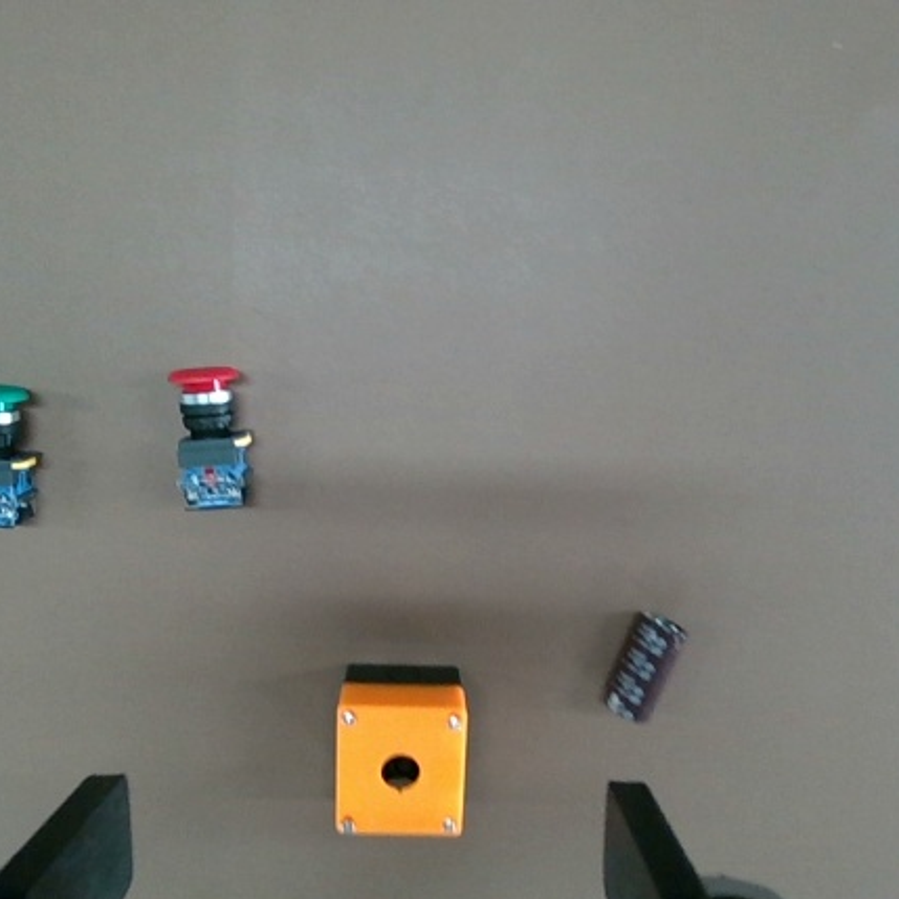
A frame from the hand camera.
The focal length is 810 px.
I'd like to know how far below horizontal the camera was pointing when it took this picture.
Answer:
Approximately 82°
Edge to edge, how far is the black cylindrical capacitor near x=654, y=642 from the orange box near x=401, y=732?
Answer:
Approximately 91 mm
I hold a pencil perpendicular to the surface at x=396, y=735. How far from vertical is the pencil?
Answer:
Approximately 4°
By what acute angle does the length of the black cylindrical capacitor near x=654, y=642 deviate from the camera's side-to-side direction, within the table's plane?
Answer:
Approximately 66°
